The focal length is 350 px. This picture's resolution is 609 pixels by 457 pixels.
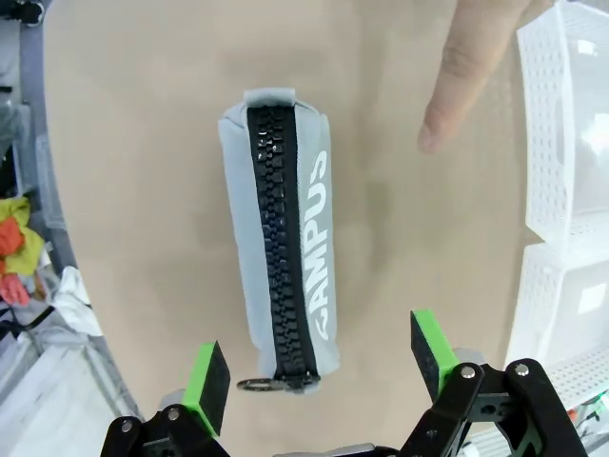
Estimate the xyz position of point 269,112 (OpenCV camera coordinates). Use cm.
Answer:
(-1.6, -7.0, 18.8)

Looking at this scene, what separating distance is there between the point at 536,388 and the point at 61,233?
4.378ft

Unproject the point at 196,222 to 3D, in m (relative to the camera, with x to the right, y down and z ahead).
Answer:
(-0.078, -0.011, 0.255)

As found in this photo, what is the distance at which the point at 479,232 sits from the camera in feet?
0.97

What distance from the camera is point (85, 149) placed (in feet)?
0.72

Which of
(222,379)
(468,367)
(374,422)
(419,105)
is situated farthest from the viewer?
(374,422)

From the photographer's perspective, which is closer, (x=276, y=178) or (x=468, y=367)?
(x=468, y=367)

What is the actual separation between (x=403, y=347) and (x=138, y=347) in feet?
0.84

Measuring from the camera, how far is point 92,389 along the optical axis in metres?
1.32

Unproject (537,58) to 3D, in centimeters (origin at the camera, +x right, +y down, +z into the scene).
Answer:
(21.1, -15.7, 22.4)

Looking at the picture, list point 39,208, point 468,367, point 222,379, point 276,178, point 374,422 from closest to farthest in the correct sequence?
1. point 468,367
2. point 222,379
3. point 276,178
4. point 374,422
5. point 39,208

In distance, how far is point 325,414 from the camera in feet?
1.12

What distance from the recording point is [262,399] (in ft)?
1.05

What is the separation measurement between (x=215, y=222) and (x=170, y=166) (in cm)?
5.5

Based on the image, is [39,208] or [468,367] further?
[39,208]

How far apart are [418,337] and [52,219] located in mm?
1280

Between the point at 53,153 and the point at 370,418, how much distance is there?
16.16 inches

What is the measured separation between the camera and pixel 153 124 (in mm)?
228

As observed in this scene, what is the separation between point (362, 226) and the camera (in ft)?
0.92

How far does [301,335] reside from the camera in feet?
0.70

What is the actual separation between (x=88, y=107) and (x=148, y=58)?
0.06m

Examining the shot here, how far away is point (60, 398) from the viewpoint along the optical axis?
1124mm
